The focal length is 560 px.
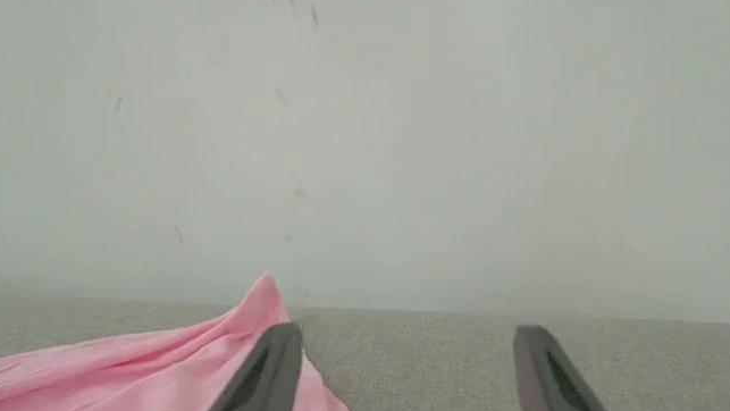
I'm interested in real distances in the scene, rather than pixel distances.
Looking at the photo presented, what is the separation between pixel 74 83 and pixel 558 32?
0.409 m

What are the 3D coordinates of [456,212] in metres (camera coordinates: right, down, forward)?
(0.085, 0.007, 0.518)

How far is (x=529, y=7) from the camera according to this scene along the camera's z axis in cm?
46.4

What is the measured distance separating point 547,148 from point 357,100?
16.8 centimetres

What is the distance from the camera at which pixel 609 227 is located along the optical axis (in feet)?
1.648

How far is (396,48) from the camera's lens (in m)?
0.486

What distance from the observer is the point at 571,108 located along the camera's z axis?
1.574ft

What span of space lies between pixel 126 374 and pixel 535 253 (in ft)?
1.182

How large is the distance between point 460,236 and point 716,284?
9.83 inches

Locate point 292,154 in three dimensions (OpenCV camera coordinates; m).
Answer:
(-0.063, -0.043, 0.522)

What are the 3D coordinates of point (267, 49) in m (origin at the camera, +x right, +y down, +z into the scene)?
(-0.078, -0.125, 0.500)

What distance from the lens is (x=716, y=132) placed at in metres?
0.468

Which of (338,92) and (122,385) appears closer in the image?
(122,385)

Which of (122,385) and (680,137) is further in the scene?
(680,137)

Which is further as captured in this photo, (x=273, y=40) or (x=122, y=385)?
(x=273, y=40)

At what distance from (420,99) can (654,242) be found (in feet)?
0.818

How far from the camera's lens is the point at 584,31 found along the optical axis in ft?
1.518

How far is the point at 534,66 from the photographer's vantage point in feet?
1.558

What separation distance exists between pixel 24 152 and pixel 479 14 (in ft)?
1.387

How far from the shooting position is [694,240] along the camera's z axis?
0.494m

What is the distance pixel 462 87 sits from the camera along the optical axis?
0.487 meters
